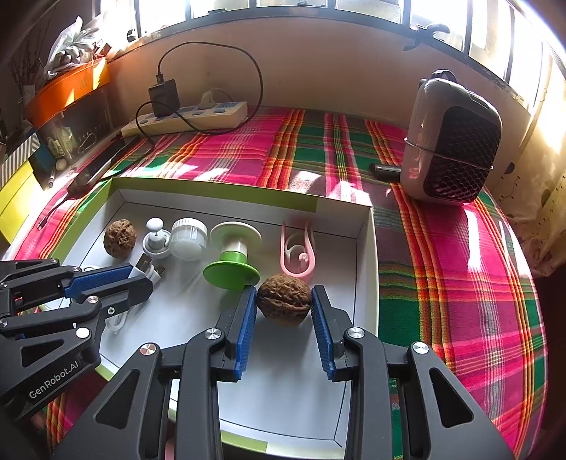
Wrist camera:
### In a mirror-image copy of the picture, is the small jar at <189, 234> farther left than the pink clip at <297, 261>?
no

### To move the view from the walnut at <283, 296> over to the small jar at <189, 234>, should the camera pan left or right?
left

